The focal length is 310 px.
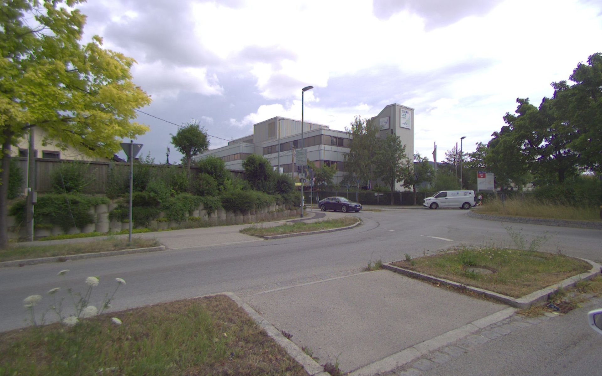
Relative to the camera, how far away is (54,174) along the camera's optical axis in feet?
45.2

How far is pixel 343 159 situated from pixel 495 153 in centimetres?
3098

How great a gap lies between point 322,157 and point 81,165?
42842 millimetres

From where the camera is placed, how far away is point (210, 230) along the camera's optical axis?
40.7 ft

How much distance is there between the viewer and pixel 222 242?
9101 mm

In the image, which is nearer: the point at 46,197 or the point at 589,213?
the point at 46,197

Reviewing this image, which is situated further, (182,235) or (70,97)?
(182,235)

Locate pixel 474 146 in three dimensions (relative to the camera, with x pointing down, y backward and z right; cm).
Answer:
(-607, -4417, 2452)

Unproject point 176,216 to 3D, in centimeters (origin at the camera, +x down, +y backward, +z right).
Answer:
(120, -1490, -612)

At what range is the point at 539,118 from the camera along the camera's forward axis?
2042 centimetres

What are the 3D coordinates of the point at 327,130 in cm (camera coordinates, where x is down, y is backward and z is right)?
(-1041, -5577, 429)

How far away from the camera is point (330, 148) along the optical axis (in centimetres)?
5618

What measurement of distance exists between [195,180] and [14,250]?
10.0 metres

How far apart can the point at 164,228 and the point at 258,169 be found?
8.31 metres

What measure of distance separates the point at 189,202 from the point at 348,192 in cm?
3063

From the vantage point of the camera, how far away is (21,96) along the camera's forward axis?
271 inches

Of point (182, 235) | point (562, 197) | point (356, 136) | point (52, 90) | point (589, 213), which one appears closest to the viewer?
point (52, 90)

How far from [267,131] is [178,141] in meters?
60.3

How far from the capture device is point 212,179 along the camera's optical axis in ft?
56.6

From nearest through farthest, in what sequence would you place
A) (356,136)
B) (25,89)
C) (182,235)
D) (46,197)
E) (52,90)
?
(25,89) → (52,90) → (182,235) → (46,197) → (356,136)

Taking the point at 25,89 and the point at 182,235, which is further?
the point at 182,235

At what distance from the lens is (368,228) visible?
40.9 feet

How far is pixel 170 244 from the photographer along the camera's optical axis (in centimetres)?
873
